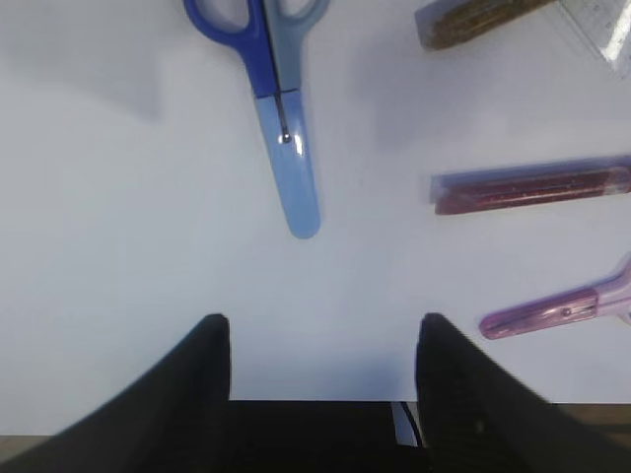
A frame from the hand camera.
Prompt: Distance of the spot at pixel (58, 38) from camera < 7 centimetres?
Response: No

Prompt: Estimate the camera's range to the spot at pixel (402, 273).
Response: Approx. 25.0 centimetres

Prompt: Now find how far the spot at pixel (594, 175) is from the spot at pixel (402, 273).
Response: Approx. 10.4 centimetres

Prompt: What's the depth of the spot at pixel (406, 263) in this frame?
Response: Approx. 24.8 centimetres

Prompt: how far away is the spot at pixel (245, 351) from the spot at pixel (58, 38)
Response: Approx. 16.4 centimetres

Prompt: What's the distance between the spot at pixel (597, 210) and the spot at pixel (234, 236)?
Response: Approx. 18.9 centimetres

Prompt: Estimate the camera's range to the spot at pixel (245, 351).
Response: Approx. 25.3 centimetres

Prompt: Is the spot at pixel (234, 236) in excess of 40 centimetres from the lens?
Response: No

